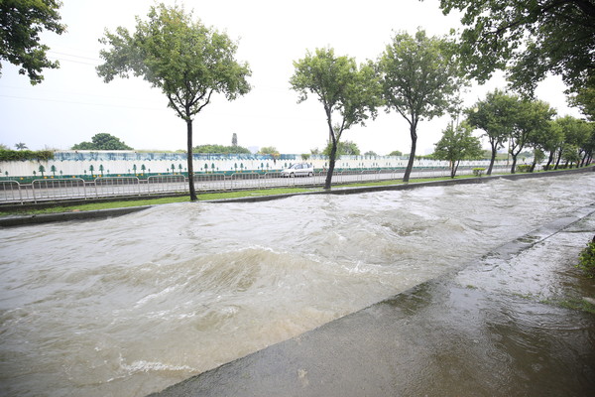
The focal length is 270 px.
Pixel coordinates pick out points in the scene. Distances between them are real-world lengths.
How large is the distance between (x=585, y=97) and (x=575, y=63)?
11277 millimetres

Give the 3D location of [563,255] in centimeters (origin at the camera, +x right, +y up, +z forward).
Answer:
(512, -110, 511)

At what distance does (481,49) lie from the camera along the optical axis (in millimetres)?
7051

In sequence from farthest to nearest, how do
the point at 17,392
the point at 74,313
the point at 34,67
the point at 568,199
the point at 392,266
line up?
1. the point at 568,199
2. the point at 34,67
3. the point at 392,266
4. the point at 74,313
5. the point at 17,392

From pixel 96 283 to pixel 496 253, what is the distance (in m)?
7.56

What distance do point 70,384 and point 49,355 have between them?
780 millimetres

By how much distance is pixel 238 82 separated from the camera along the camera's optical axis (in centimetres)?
1298

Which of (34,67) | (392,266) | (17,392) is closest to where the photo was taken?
(17,392)

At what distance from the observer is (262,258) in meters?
5.55

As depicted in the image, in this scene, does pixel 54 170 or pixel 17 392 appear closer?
pixel 17 392

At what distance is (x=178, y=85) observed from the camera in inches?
464

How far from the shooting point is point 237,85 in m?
13.1

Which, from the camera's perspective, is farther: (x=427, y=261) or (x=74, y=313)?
(x=427, y=261)

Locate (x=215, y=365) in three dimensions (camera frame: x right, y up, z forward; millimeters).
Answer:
(-778, -1589, 2529)

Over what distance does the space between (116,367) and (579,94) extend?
2444 cm

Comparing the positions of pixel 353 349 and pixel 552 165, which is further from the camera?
pixel 552 165

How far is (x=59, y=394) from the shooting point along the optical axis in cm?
226

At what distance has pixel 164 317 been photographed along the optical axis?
357 centimetres

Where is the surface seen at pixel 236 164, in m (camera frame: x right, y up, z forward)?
(-6.30, 3.53, 27.48)

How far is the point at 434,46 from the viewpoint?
19656 mm

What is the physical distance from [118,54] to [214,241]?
13589mm

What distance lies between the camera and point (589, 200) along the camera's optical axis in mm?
14062

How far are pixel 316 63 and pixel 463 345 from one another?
17388mm
